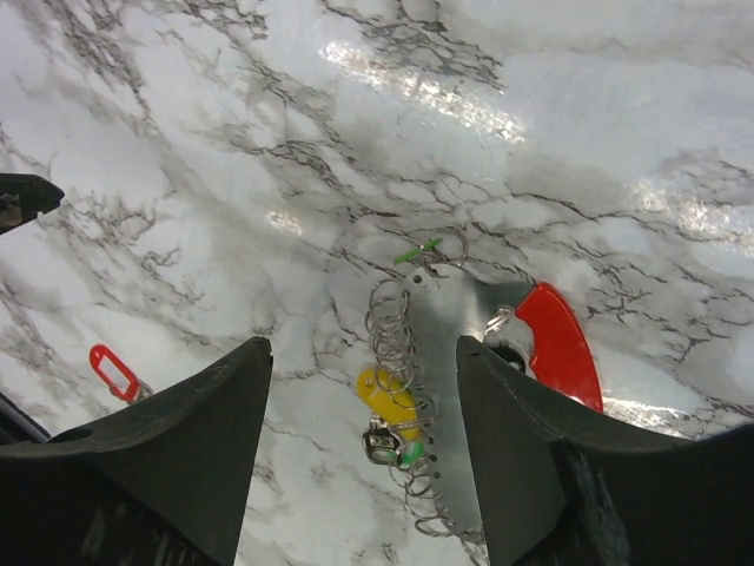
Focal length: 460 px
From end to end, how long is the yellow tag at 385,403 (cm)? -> 3.7
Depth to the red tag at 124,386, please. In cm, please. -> 32.9
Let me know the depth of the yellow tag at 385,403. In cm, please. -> 24.9
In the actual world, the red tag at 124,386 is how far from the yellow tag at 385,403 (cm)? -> 20.3
